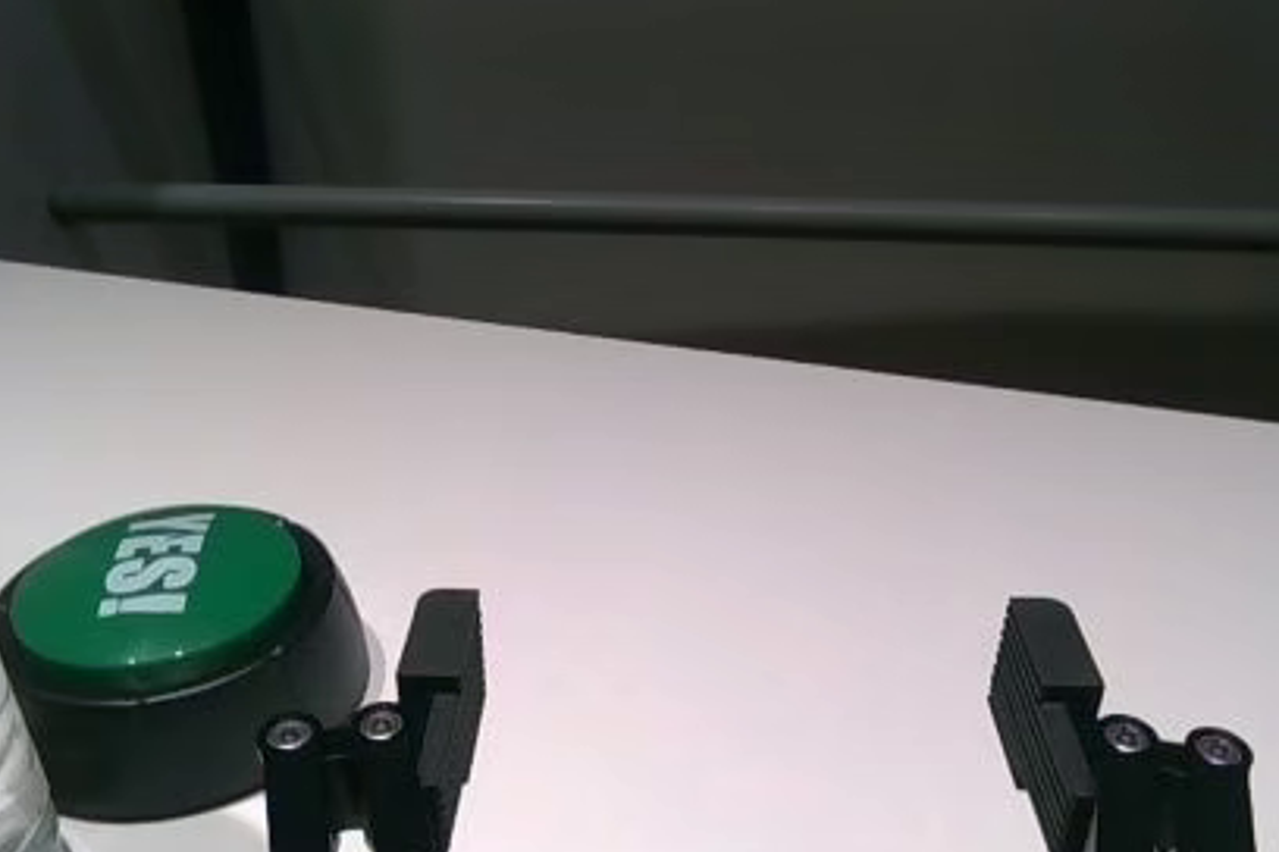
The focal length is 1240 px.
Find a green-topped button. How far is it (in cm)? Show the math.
Position in the image: (155, 602)
Edge pixels: (16, 636), (299, 565)
Size in pixels = sqrt((299 - 16)^2 + (636 - 565)^2) = 292 px
Physical size: about 5.8 cm
Distance from the camera = focal length * physical size / size in pixels = 1240 * 5.8 / 292 = 24.6 cm
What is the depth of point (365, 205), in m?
0.762
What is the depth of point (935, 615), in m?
0.313
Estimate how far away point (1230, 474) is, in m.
0.370
